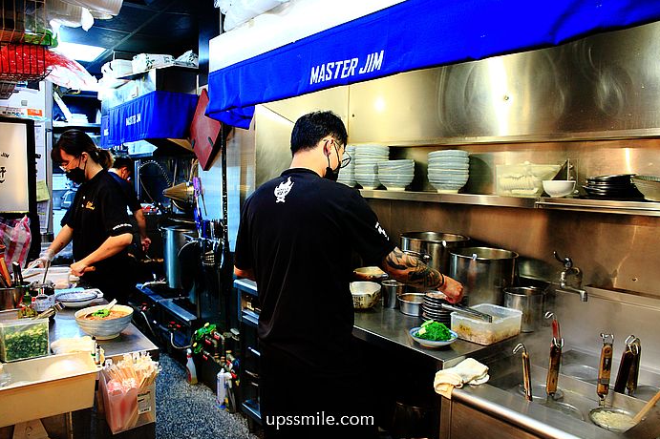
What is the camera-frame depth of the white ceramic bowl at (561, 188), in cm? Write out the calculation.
Edges: (542, 187), (575, 187)
Physical span across the view ~ 15.6 cm
Apparent span = 575 - 542 = 33 px
Focal length ~ 500 px
Distance = focal length * physical span / apparent span = 500 * 15.6 / 33 = 236.4 cm
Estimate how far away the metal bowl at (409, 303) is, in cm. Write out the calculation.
Edges: (398, 303), (422, 303)
Physical span across the view ~ 13.4 cm
Apparent span = 422 - 398 = 24 px
Distance = focal length * physical span / apparent span = 500 * 13.4 / 24 = 279.2 cm
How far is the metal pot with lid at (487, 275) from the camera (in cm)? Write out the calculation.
Edges: (449, 273), (515, 273)
Physical span across the view ~ 33.5 cm
Apparent span = 515 - 449 = 66 px
Distance = focal length * physical span / apparent span = 500 * 33.5 / 66 = 253.8 cm
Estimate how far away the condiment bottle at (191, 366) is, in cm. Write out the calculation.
Edges: (188, 348), (193, 384)
Physical span across the view ~ 31.6 cm
Apparent span = sqrt((193 - 188)**2 + (384 - 348)**2) = 36 px
Distance = focal length * physical span / apparent span = 500 * 31.6 / 36 = 438.9 cm
